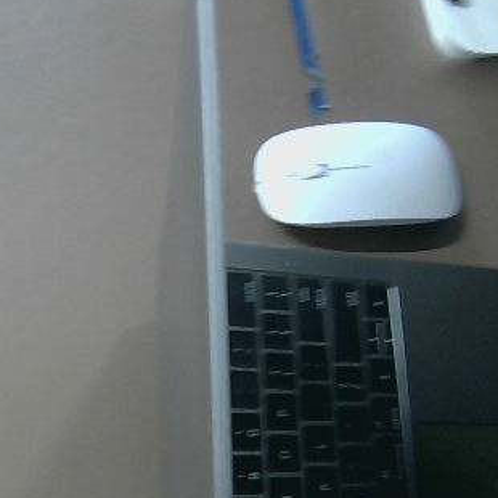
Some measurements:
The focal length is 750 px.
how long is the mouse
11.3 cm
